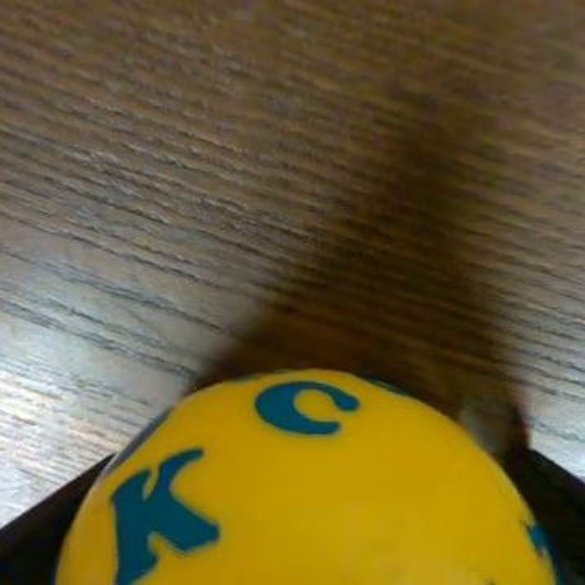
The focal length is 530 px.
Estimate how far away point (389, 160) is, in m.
0.083
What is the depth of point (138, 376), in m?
0.103
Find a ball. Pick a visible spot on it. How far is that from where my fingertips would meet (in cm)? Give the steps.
Where the fingertips would meet: pixel (323, 480), depth ≈ 9.5 cm
Ball: pixel (303, 480), depth ≈ 6.1 cm
Ahead = object depth - fingertip depth = 6.1 - 9.5 = -3.4 cm
Right of the fingertips ≈ -0.2 cm
Down from the fingertips ≈ -1.2 cm
Total distance = √(ahead² + right² + down²) = √((-3.4)² + (-0.2)² + (-1.2)²) = 3.6 cm
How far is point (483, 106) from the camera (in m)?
0.079
